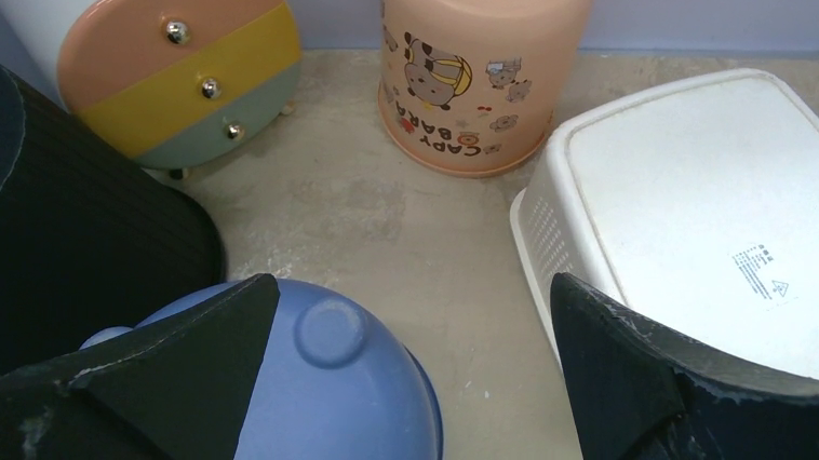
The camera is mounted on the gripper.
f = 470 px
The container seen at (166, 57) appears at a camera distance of 418 mm.
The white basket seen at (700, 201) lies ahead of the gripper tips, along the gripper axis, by 177 mm.
